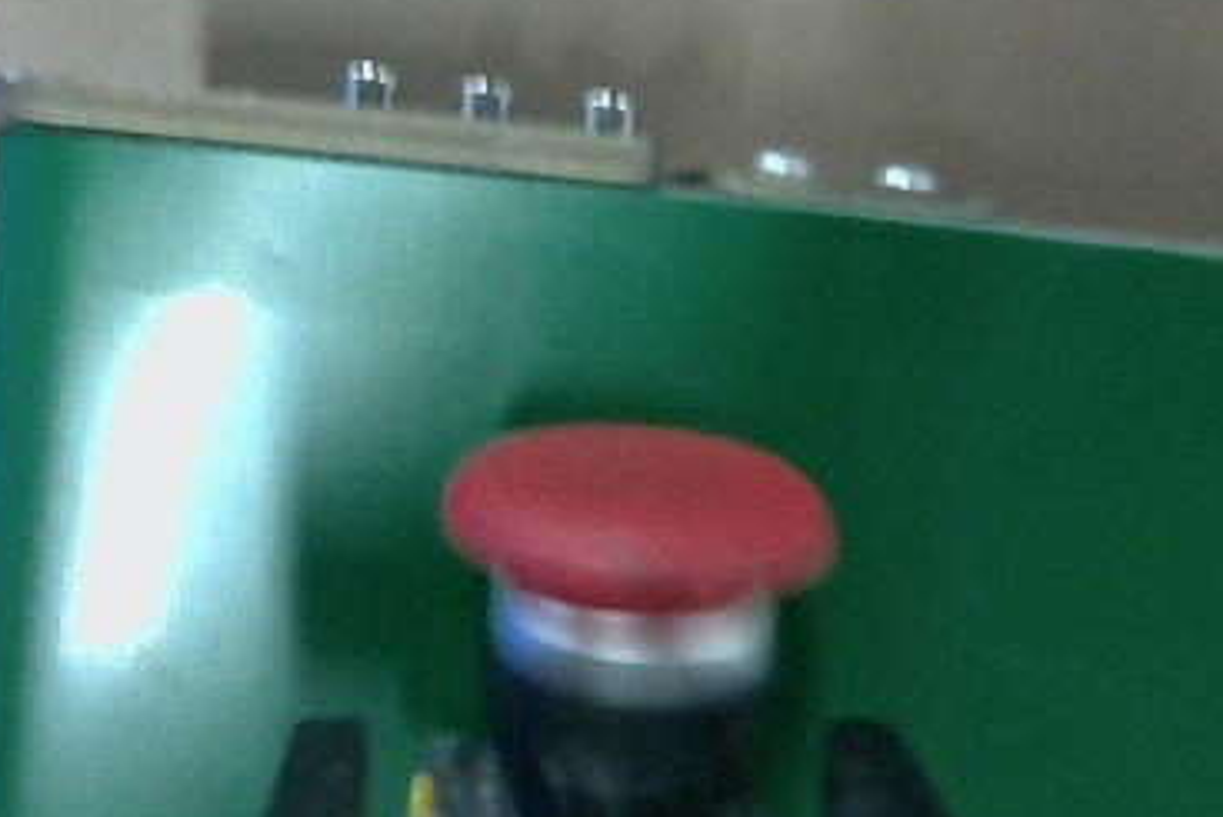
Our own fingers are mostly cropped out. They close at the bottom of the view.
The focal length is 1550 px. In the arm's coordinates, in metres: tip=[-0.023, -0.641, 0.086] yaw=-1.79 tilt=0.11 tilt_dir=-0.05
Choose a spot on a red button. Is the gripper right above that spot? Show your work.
Red button: pixel (634, 518)
Going straight down, the gripper lands at: (615, 804)
Gap right in the picture ≈ 0.003 m
Gap up in the picture ≈ 0.029 m
Picture right, in the arm's axes = (cos(yaw), sin(yaw)) = (cos(-1.79), sin(-1.79)) = (-0.217, -0.976)
Picture up, in the arm's axes = (-sin(yaw), cos(yaw)) = (0.976, -0.217)
Move = gap right * picture right + gap up * picture up = 0.003 * (-0.217, -0.976) + 0.029 * (0.976, -0.217) = (0.028, -0.009) m
Target = tip + move = (-0.023, -0.641) + (0.028, -0.009) = (0.005, -0.650) m
Length of the move = sqrt(0.028^2 + (-0.009)^2) = 0.029 m
Lined up (within 0.02 m)? 0.029 >= 0.02, so no
